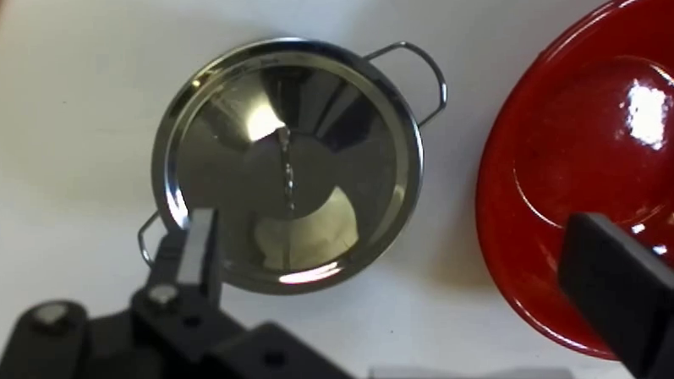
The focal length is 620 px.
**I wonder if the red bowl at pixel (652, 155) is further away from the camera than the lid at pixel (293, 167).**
Yes.

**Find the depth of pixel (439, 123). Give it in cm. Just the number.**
30.1

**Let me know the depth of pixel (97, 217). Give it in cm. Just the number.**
29.6

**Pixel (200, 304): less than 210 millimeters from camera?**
Yes.

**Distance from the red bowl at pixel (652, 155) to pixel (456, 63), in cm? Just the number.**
10.8

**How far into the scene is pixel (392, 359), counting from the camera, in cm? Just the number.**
34.2

